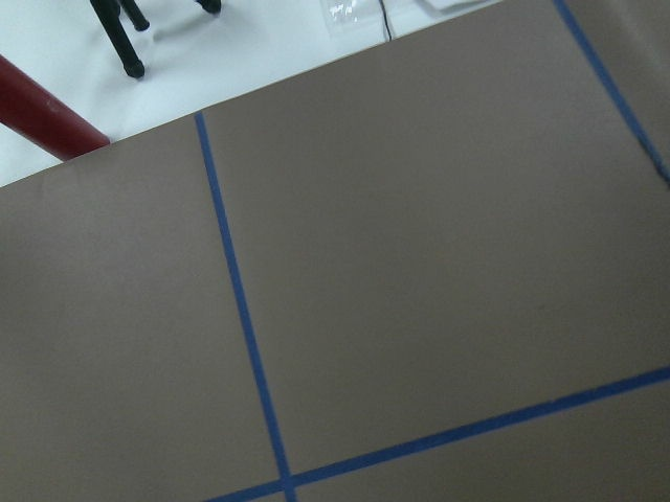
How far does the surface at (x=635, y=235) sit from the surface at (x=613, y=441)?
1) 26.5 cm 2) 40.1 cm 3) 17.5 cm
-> 3) 17.5 cm
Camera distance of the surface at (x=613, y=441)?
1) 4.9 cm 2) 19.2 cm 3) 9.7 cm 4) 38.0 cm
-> 4) 38.0 cm
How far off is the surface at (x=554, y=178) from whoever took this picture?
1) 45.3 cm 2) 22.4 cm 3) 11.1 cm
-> 1) 45.3 cm
